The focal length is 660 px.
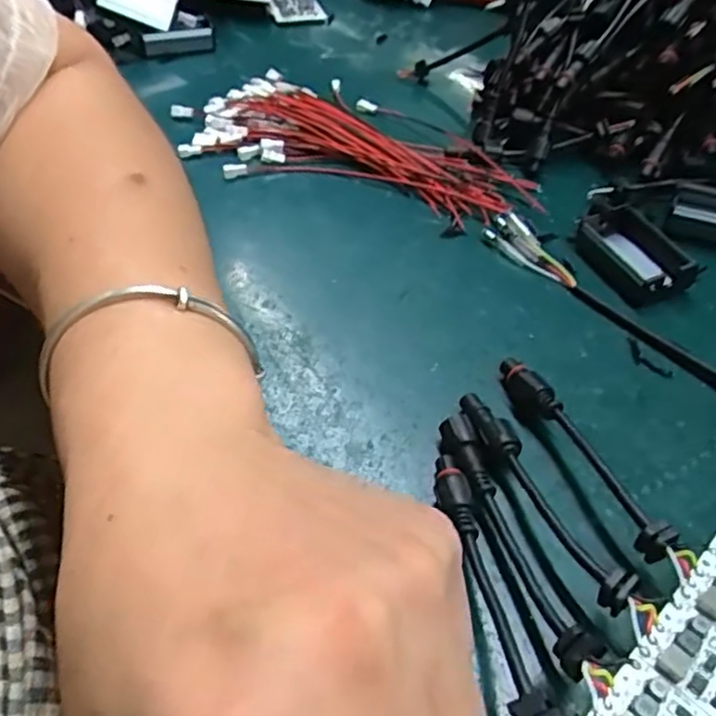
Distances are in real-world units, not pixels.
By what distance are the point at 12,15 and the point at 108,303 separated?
13.0cm

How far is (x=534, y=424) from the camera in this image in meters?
0.252

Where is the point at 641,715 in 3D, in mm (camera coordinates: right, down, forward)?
(71, 90, 167)

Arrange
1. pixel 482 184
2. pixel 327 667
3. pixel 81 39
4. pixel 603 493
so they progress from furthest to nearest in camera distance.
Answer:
pixel 482 184
pixel 81 39
pixel 603 493
pixel 327 667

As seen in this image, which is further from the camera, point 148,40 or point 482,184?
point 148,40

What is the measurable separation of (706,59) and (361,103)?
0.644 ft

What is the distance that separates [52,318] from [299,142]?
8.91 inches

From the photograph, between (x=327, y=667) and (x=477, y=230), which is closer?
(x=327, y=667)

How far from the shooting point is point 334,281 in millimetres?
314

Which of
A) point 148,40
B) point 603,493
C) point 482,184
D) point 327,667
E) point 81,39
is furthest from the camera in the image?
point 148,40

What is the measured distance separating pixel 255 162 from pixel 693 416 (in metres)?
0.264

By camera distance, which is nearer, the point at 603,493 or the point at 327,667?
the point at 327,667

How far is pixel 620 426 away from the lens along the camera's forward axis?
25.5 centimetres

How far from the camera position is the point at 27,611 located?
8.90 inches

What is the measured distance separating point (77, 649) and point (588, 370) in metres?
0.217

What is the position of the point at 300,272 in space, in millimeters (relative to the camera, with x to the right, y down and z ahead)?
(-28, -41, 318)

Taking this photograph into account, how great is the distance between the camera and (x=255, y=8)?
0.520m

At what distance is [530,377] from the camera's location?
0.254m

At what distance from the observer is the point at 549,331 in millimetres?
290

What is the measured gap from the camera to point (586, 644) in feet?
0.592

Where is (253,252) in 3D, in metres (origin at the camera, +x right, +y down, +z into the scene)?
(-0.052, -0.052, 0.325)

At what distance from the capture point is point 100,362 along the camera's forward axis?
17.6cm

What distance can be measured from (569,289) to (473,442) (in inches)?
4.27
